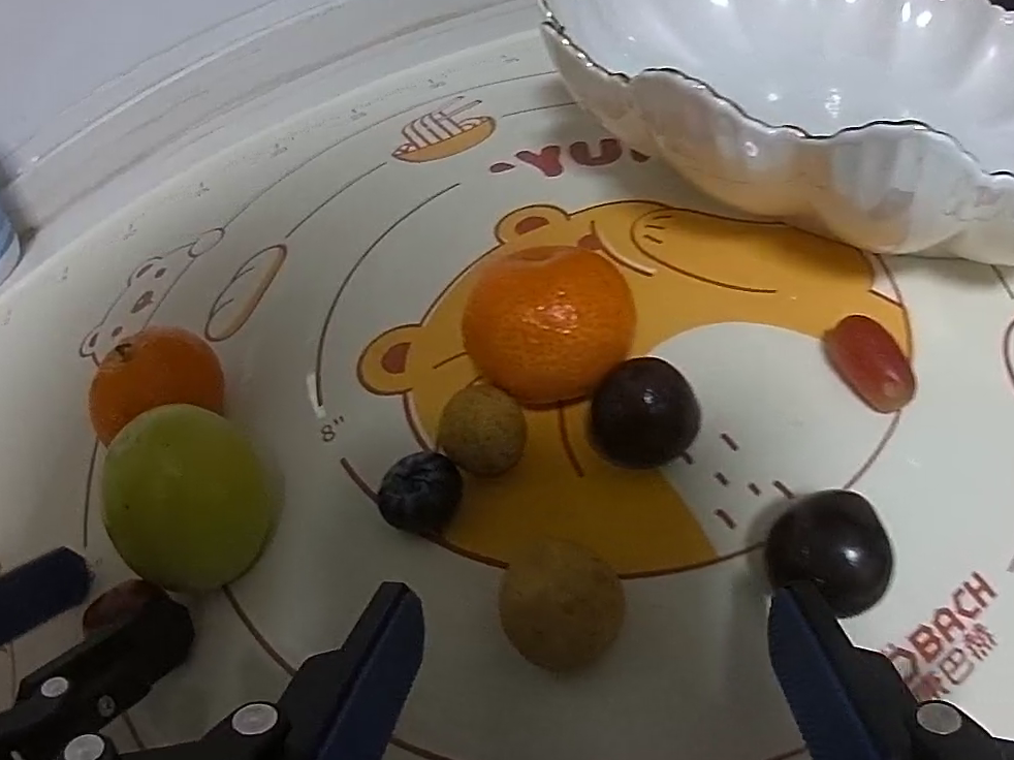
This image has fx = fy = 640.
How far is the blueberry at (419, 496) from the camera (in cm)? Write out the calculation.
Real span ≈ 2.1 cm
Opposite edges: (402, 530), (440, 455)
Apparent span = sqrt((440 - 402)^2 + (530 - 455)^2) = 84 px
Depth = focal length * real span / apparent span = 640 * 2.1 / 84 = 16.0 cm
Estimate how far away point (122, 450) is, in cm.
12.6
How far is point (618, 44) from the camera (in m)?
0.260
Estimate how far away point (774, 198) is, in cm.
17.8
